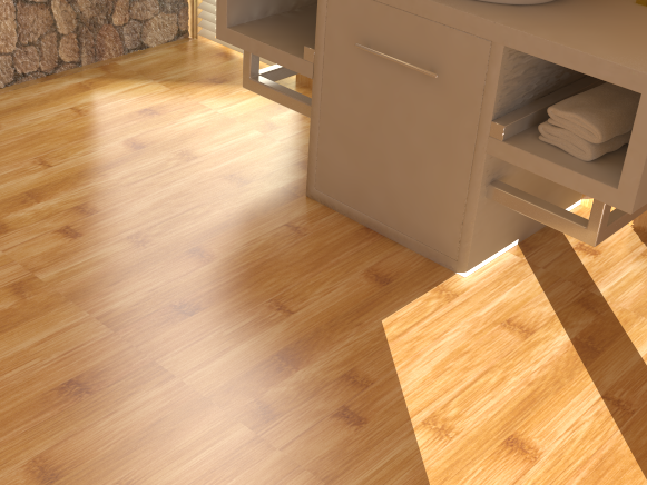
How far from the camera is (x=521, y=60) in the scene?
1942 mm

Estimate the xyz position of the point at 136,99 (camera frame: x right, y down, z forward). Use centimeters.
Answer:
(-53, -41, 283)

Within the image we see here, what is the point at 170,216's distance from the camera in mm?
2290

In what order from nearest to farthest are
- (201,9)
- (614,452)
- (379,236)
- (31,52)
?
(614,452), (379,236), (31,52), (201,9)

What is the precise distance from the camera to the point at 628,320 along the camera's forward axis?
6.71 feet

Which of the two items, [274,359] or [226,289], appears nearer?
[274,359]

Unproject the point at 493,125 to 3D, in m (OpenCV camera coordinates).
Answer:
(0.34, -0.23, 1.95)

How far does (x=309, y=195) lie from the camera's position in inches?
94.7

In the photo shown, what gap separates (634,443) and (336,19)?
1.07 m

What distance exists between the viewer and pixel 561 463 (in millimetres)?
1674

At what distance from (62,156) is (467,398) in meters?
1.27

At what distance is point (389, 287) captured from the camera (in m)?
2.10

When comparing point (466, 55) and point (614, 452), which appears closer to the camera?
point (614, 452)

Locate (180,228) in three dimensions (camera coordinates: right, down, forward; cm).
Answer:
(-32, -3, 225)

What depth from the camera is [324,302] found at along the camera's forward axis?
6.68 ft

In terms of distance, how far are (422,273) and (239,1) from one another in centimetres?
81

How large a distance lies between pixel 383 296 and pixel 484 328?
22cm

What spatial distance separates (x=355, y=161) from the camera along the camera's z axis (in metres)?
2.25

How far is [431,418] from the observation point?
5.74 feet

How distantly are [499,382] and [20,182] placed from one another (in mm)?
1247

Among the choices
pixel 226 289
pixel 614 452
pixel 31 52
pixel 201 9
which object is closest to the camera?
pixel 614 452

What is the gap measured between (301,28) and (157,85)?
0.67m

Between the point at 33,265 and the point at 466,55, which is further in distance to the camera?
the point at 33,265
